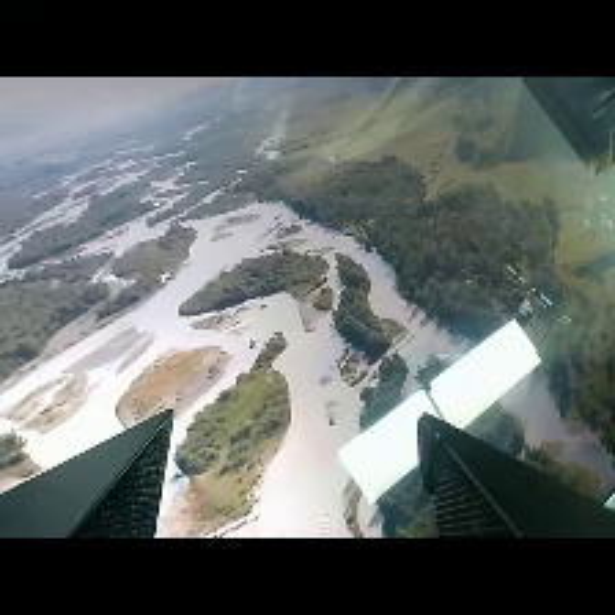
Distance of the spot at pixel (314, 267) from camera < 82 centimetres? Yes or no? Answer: Yes
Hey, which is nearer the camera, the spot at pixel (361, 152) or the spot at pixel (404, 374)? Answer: The spot at pixel (404, 374)
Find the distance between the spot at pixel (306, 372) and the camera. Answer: 53.5 centimetres
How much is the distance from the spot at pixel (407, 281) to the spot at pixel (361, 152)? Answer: 16.9 centimetres
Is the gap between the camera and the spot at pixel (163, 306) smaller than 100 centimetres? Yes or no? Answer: Yes
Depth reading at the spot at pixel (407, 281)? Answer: 61.6 centimetres
